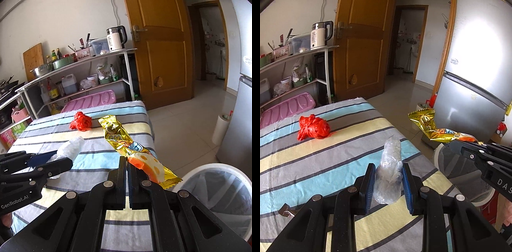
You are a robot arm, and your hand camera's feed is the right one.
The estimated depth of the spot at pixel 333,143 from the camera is 24.2 cm.
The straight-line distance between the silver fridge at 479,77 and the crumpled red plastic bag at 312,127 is 78.6 cm.
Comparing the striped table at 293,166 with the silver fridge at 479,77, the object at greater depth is the silver fridge.
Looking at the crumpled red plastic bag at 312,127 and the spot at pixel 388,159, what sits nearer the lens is the spot at pixel 388,159.
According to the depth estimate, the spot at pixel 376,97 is 163.4 cm from the camera.
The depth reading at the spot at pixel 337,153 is 22.3 cm.
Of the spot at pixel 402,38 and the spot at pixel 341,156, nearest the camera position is the spot at pixel 341,156.
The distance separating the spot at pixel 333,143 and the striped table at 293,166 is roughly 10.5 cm.
